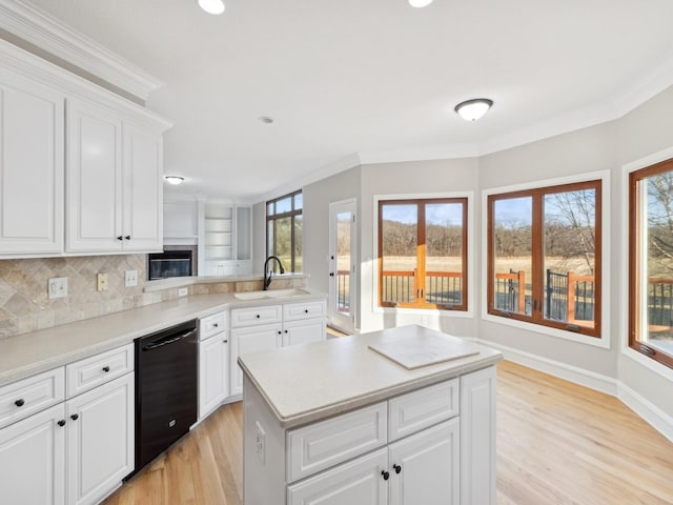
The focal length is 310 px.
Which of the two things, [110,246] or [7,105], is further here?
[110,246]

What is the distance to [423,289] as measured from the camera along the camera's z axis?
438 centimetres

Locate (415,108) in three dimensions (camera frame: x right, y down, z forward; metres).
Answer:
(0.79, -1.42, 3.08)

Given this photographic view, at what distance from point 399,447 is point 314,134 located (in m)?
3.38

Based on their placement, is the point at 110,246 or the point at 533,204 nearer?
the point at 110,246

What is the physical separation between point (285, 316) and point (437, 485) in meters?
1.96

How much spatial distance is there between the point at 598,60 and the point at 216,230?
8.30 meters

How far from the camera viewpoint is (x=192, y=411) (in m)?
2.30

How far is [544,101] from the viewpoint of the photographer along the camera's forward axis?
292cm

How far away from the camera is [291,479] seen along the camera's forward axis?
3.31 feet

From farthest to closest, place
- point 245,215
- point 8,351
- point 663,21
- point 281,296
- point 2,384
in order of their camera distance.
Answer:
point 245,215 > point 281,296 > point 663,21 > point 8,351 > point 2,384

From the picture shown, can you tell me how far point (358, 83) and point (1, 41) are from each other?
2116 mm

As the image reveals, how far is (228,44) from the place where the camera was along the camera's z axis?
207 centimetres

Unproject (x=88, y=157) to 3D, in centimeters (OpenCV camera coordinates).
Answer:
(-151, -58, 189)

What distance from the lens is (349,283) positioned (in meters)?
4.89

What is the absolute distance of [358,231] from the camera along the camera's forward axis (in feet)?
15.2

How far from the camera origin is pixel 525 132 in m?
3.57

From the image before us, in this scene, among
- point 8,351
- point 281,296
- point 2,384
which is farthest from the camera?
point 281,296

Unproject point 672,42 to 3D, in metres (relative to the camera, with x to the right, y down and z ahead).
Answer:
(2.26, -1.41, 2.09)

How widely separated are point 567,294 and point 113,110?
4395 millimetres

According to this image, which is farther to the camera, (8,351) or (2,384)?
(8,351)

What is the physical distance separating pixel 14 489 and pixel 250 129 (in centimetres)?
335

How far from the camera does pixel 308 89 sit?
268cm
